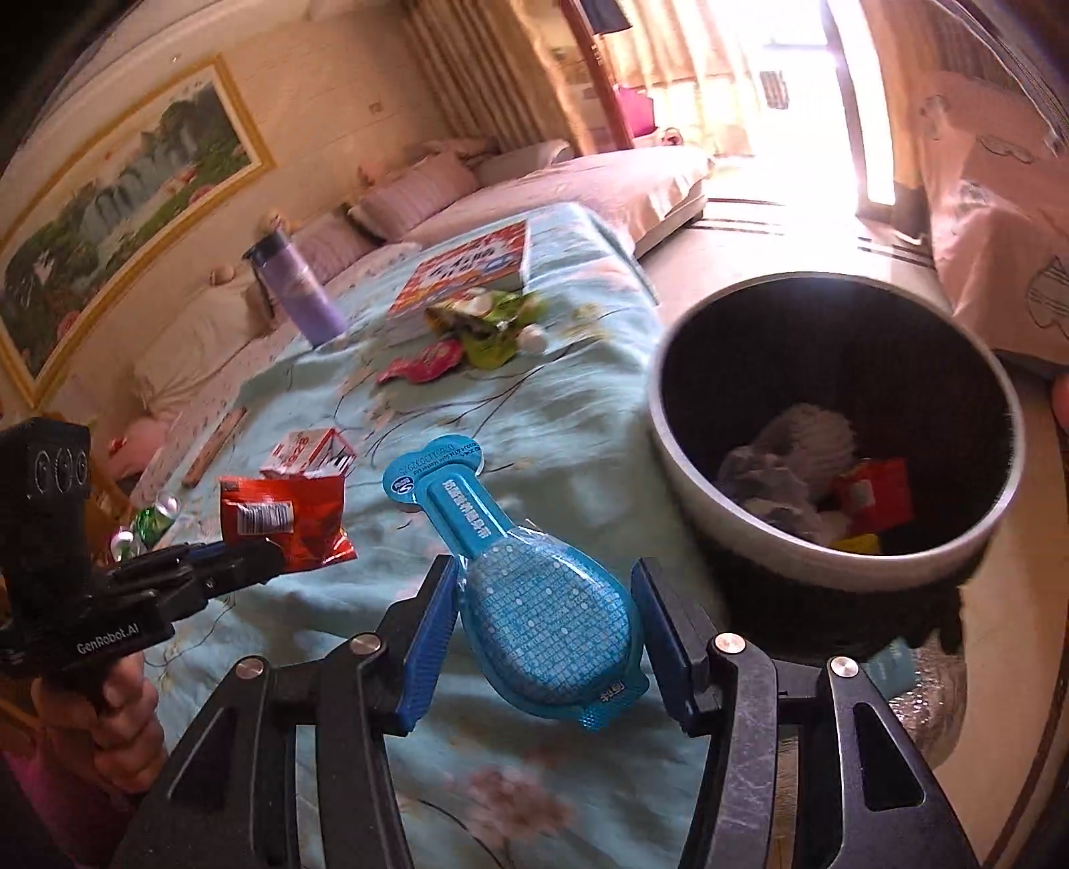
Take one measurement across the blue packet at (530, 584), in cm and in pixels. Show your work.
Actual span ≈ 3.9 cm
Edge pixels: (469, 639), (574, 547)
Span in the image = √((574 - 469)² + (639 - 547)²) = 140 px
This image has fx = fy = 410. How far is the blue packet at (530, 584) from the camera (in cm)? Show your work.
Depth = focal length · actual span / span in the image = 410 · 3.9 / 140 = 11.4 cm
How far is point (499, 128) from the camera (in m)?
2.024
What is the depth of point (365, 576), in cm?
20.8
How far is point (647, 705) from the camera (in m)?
0.109
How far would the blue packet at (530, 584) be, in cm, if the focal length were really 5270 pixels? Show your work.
Depth = focal length · actual span / span in the image = 5270 · 3.9 / 140 = 146.8 cm
